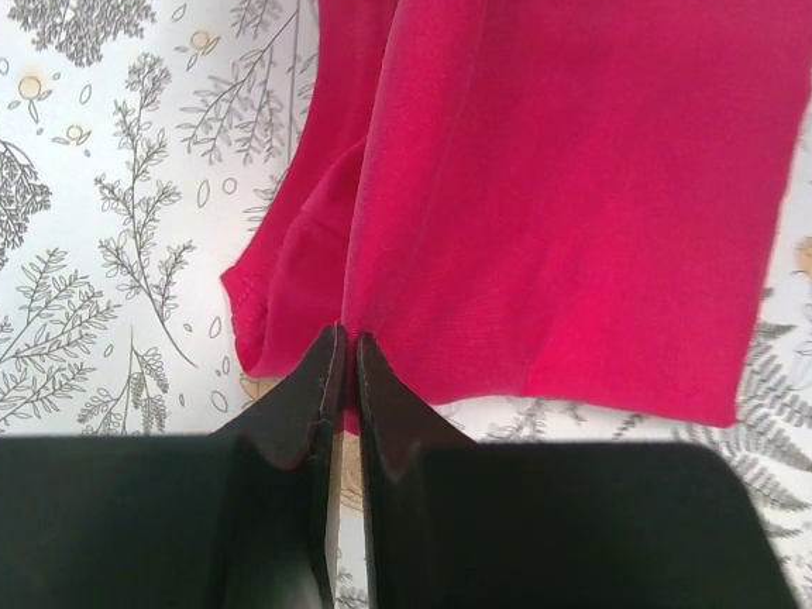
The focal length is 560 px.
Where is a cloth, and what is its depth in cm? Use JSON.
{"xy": [537, 178], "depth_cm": 20.9}
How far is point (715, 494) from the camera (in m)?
0.031
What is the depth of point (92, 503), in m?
0.031
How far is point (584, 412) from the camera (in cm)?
23.9
